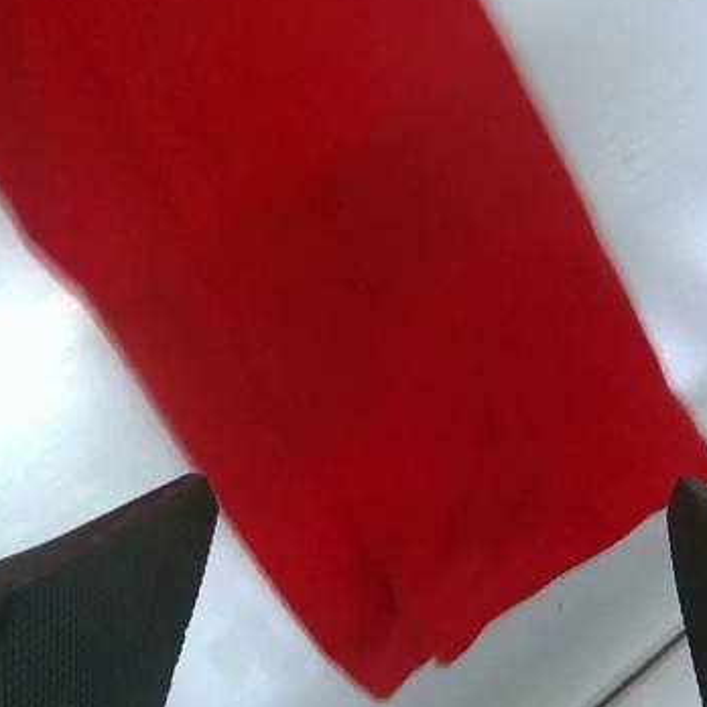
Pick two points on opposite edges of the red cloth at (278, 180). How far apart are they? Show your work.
Actual size ~ 16.7 cm
Edge pixels: (101, 318), (487, 20)
Apparent size = sqrt((487 - 101)**2 + (318 - 20)**2) = 488 px
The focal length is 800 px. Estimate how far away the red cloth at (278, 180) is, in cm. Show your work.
Distance from the camera = focal length * actual size / apparent size = 800 * 16.7 / 488 = 27.4 cm
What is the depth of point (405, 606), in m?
0.304
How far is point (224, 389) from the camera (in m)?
0.270
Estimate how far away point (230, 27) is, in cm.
24.7
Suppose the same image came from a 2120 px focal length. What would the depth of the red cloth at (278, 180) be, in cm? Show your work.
Distance from the camera = focal length * actual size / apparent size = 2120 * 16.7 / 488 = 72.5 cm
